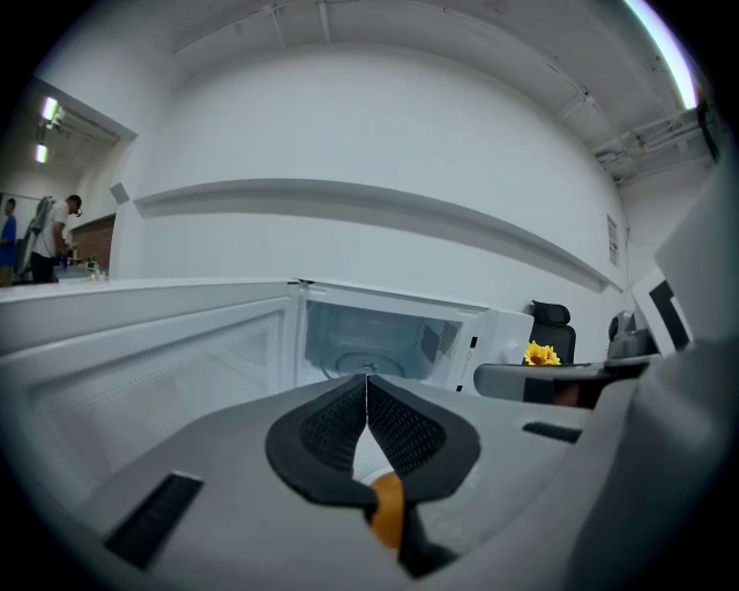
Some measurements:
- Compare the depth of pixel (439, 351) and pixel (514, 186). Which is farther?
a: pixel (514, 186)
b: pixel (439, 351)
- a
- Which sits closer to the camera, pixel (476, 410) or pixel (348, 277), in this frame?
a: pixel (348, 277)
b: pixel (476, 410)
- b
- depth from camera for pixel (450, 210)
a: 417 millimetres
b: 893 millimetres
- b
